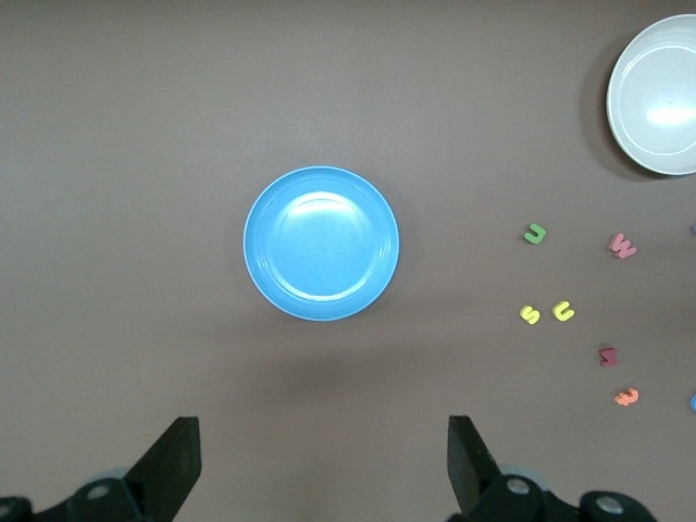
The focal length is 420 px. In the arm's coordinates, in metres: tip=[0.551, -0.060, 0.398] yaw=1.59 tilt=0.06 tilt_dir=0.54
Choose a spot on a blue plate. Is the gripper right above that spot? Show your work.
Blue plate: at (320, 231)
Spot straight below the gripper: (334, 270)
Error right in the image ≈ -0.017 m
Error up in the image ≈ 0.053 m
Image right, in the arm's axes = (cos(yaw), sin(yaw)) = (cos(1.59), sin(1.59)) = (-0.019, 1.000)
Image up, in the arm's axes = (-sin(yaw), cos(yaw)) = (-1.000, -0.019)
Move = error right × image right + error up × image up = -0.017 × (-0.019, 1.000) + 0.053 × (-1.000, -0.019) = (-0.053, -0.018) m
Goal = tip + move = (0.551, -0.060) + (-0.053, -0.018) = (0.498, -0.078) m
Distance to move = √((-0.053)² + (-0.018)²) = 0.056 m
Lined up (within 0.02 m)? 0.056 ≥ 0.02, so no
